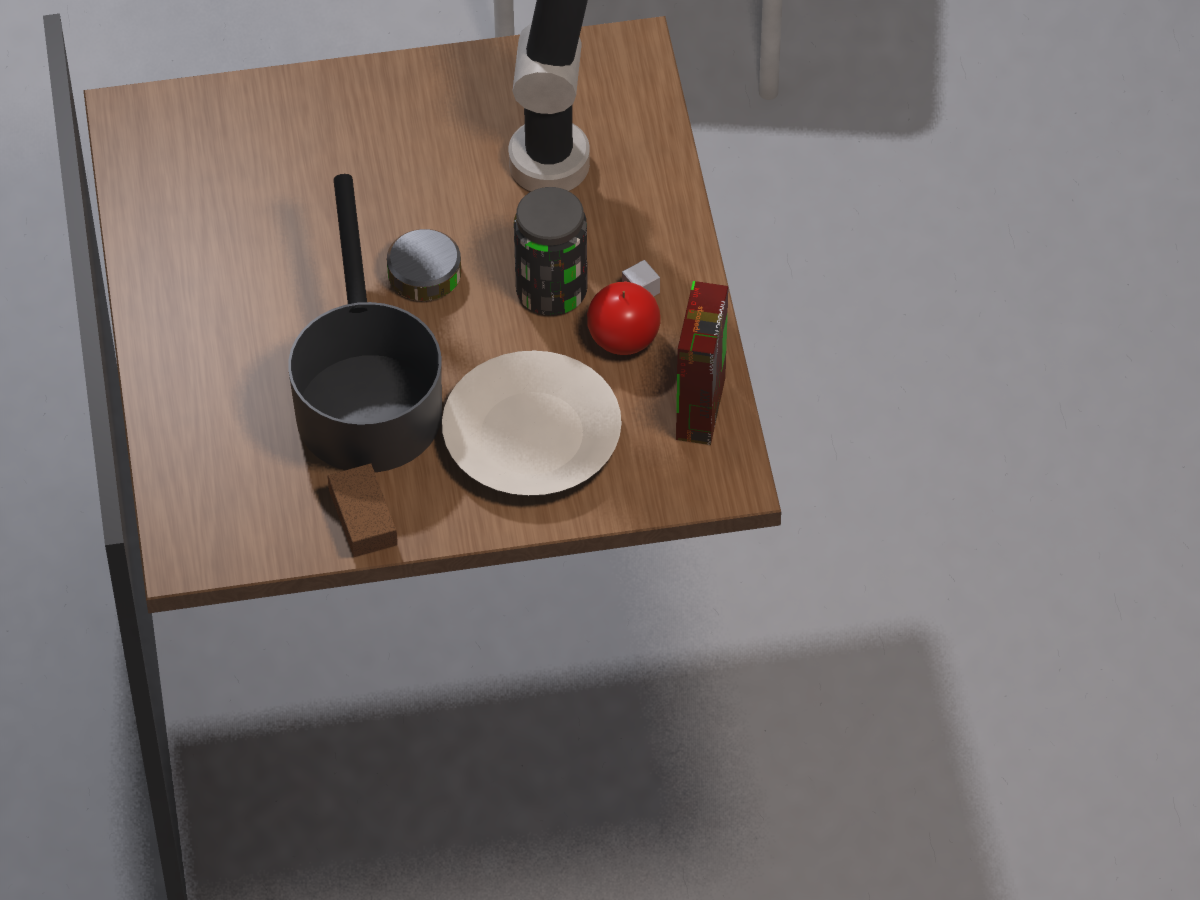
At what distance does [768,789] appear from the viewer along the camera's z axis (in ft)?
17.560

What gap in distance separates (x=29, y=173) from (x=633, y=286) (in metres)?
1.510

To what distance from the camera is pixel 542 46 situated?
185.73 inches

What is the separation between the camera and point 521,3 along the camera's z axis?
6143mm

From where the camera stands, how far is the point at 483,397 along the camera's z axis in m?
4.714

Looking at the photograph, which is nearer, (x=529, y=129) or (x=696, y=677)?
(x=529, y=129)

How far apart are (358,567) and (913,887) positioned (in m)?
1.035

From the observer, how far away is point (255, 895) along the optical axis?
5264mm

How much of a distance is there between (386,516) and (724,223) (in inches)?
56.00

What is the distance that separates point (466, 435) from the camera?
468.1 cm

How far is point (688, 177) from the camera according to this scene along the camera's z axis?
16.120 ft

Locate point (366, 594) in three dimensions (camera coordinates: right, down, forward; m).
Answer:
(-0.309, 0.191, 5.531)

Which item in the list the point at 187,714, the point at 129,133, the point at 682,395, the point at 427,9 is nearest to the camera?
the point at 682,395

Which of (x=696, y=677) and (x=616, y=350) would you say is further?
(x=696, y=677)

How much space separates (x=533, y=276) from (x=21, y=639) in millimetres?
1112

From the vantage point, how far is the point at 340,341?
186.04 inches

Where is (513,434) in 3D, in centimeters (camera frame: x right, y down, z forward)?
(-9.7, -1.7, 469.0)
